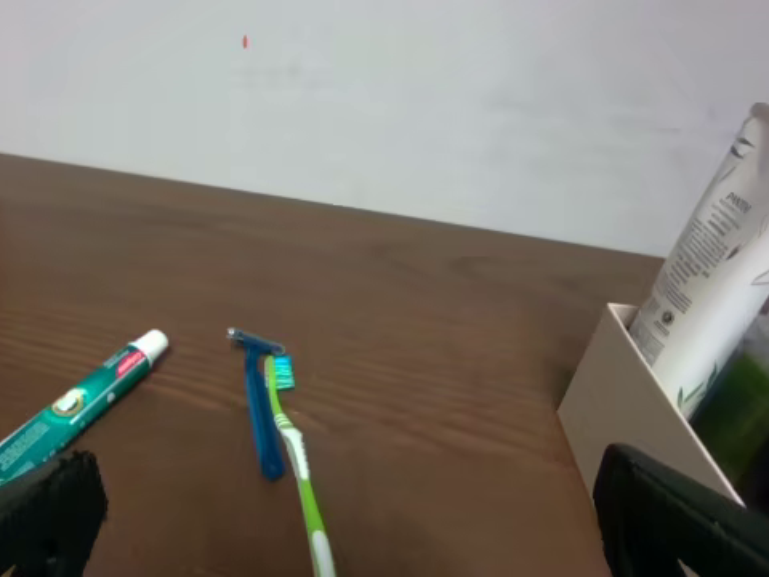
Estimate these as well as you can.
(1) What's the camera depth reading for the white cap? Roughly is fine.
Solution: 35 centimetres.
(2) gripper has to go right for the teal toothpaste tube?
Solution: No.
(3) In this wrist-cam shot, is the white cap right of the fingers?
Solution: No.
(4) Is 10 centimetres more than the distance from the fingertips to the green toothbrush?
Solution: No.
